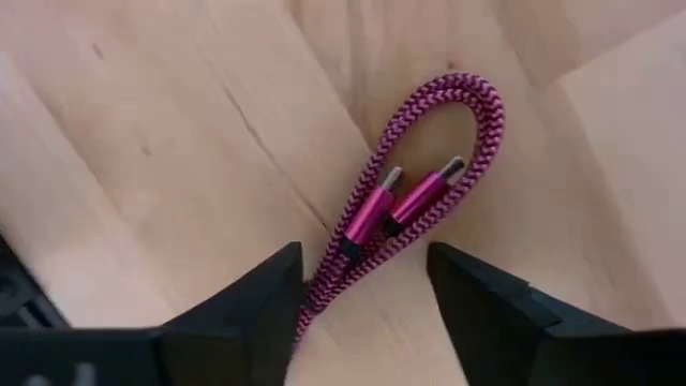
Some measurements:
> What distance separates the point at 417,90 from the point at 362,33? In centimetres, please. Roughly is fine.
Roughly 2 cm in a straight line.
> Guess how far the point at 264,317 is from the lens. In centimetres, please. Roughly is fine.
Maybe 6 cm.
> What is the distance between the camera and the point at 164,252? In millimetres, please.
Estimated at 104 mm.
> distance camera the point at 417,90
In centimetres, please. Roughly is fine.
Maybe 8 cm.
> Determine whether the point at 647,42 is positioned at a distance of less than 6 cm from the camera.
No.
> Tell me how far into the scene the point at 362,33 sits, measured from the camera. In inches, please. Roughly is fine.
It's 3 in away.
